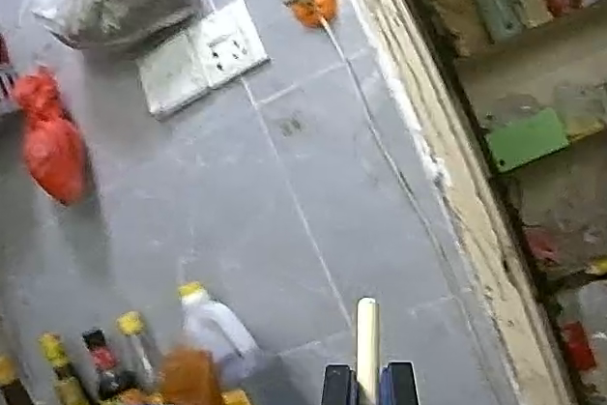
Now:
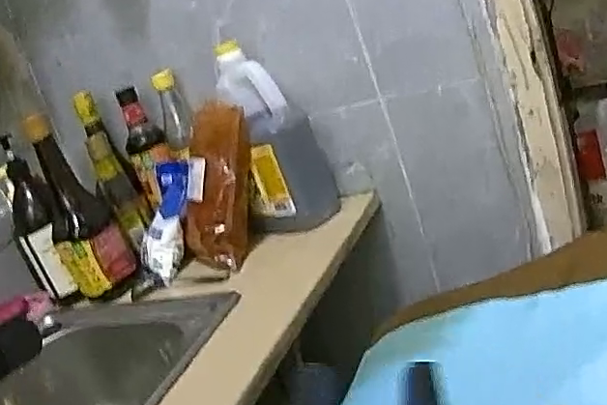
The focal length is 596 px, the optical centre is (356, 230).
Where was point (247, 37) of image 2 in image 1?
[212, 276]
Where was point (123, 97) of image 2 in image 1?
[91, 339]
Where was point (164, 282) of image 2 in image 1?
out of view
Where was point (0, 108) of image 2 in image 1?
out of view
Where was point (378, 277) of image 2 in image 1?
out of view
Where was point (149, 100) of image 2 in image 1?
[117, 343]
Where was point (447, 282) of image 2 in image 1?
out of view
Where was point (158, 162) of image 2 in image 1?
out of view
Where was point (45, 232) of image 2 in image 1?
out of view
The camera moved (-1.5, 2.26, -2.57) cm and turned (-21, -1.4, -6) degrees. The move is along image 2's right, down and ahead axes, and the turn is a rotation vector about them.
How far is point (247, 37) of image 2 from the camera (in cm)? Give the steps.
Match in image 1: (212, 276)
Lens distortion: too large to triangulate
Depth ≈ 75.0 cm
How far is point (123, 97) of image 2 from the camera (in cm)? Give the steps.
Match in image 1: (91, 339)
Lens distortion: too large to triangulate
Depth ≈ 79.3 cm
